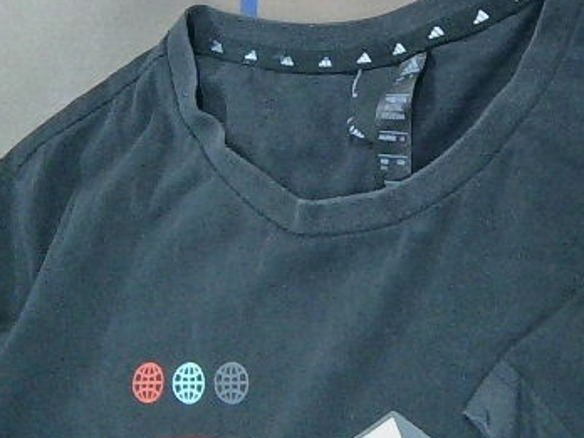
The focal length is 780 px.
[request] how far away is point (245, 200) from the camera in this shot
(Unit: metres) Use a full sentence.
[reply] Point (245, 200) appears at a camera distance of 0.359 m.
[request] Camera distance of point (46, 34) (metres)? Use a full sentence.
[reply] The distance from the camera to point (46, 34) is 0.452 m.
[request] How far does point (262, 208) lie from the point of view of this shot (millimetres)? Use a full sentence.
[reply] Along the camera's viewing axis, point (262, 208) is 353 mm out.
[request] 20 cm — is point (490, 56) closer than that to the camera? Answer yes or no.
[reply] No
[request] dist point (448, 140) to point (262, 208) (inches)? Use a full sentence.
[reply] The real-world distance between point (448, 140) and point (262, 208) is approximately 3.6 in.
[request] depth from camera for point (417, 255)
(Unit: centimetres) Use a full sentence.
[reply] The camera sees point (417, 255) at a depth of 31.4 cm.
